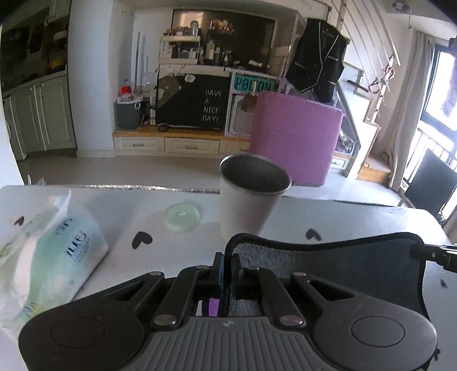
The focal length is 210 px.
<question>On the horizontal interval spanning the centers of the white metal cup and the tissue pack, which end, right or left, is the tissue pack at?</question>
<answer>left</answer>
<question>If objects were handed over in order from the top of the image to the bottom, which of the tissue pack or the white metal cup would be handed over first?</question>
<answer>the white metal cup</answer>
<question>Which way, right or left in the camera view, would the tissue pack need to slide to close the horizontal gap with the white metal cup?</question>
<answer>right</answer>
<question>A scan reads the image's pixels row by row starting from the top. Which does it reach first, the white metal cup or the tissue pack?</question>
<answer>the white metal cup</answer>
